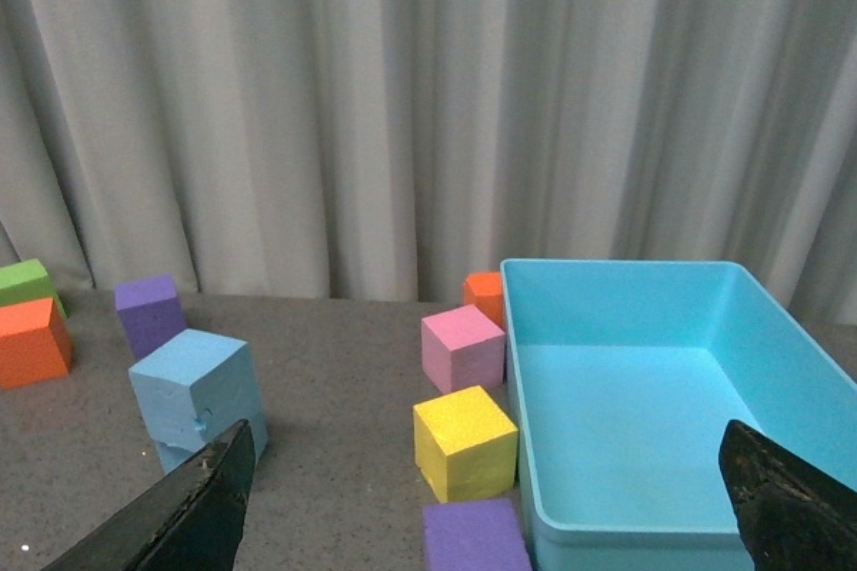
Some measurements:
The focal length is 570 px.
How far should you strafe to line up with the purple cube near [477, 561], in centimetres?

1.9 centimetres right.

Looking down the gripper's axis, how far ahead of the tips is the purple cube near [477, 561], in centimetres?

13.2 centimetres.

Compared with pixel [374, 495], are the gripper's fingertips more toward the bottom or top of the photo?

Top.

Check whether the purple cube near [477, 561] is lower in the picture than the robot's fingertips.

Yes.

